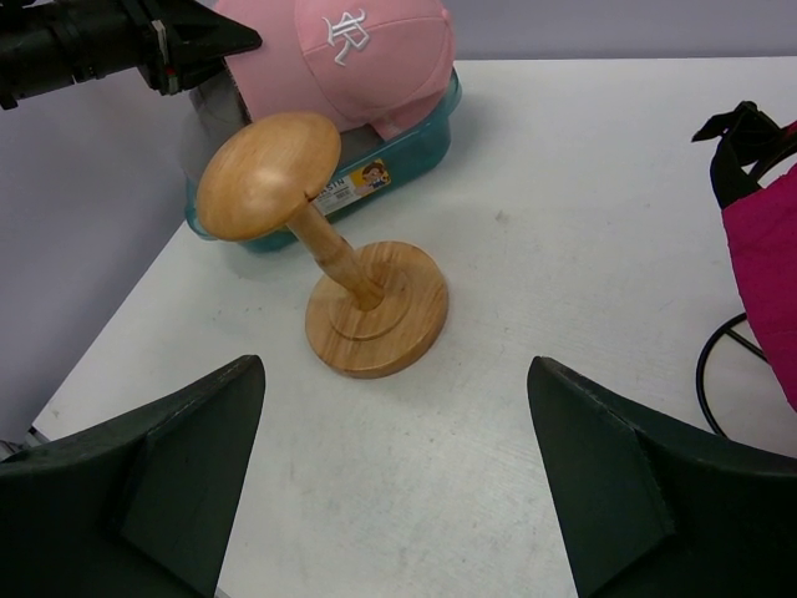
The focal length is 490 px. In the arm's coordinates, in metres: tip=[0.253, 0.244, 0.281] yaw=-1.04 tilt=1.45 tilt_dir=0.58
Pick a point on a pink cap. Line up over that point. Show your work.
Pink cap: pixel (361, 62)
Spot straight below the gripper: (535, 511)
Error right in the image ~ -0.078 m
Error up in the image ~ 0.382 m
Image right, in the arm's axes = (cos(yaw), sin(yaw)) = (cos(-1.04), sin(-1.04)) = (0.506, -0.862)
Image up, in the arm's axes = (-sin(yaw), cos(yaw)) = (0.862, 0.506)
Move = error right * image right + error up * image up = -0.078 * (0.506, -0.862) + 0.382 * (0.862, 0.506) = (0.290, 0.261) m
New position = tip + move = (0.253, 0.244) + (0.290, 0.261) = (0.543, 0.505) m
Length of the move = sqrt(0.290**2 + 0.261**2) = 0.390 m
Lined up to begin with (within 0.02 m)? 0.390 >= 0.02, so no
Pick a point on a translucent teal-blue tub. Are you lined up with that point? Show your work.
Translucent teal-blue tub: pixel (411, 155)
Spot straight below the gripper: (535, 511)
Error right in the image ~ -0.071 m
Error up in the image ~ 0.369 m
Image right, in the arm's axes = (cos(yaw), sin(yaw)) = (cos(-1.04), sin(-1.04)) = (0.506, -0.862)
Image up, in the arm's axes = (-sin(yaw), cos(yaw)) = (0.862, 0.506)
Move = error right * image right + error up * image up = -0.071 * (0.506, -0.862) + 0.369 * (0.862, 0.506) = (0.282, 0.248) m
New position = tip + move = (0.253, 0.244) + (0.282, 0.248) = (0.535, 0.492) m
Length of the move = sqrt(0.282**2 + 0.248**2) = 0.376 m
Lined up (within 0.02 m)? 0.376 >= 0.02, so no
